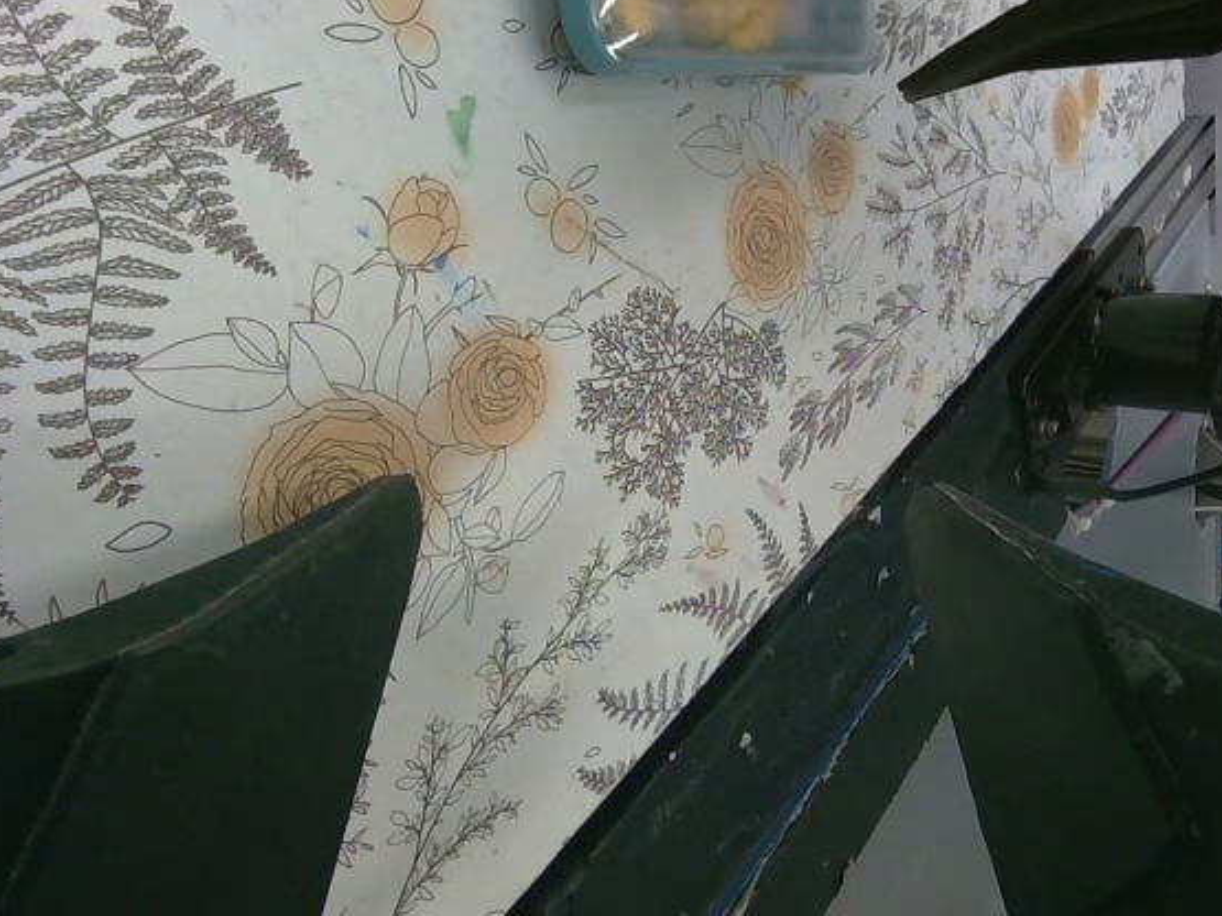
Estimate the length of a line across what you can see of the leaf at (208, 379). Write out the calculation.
Physical size ≈ 1.3 cm
Endpoints: (208, 335), (208, 410)
Size in the image = 410 - 335 = 75 px
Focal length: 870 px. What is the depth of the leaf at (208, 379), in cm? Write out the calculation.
Depth = focal length · physical size / size in the image = 870 · 1.3 / 75 = 15.1 cm
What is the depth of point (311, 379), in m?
0.161
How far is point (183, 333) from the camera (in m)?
0.144
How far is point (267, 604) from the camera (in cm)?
9.4
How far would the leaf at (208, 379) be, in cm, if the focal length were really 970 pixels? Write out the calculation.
Depth = focal length · physical size / size in the image = 970 · 1.3 / 75 = 16.8 cm
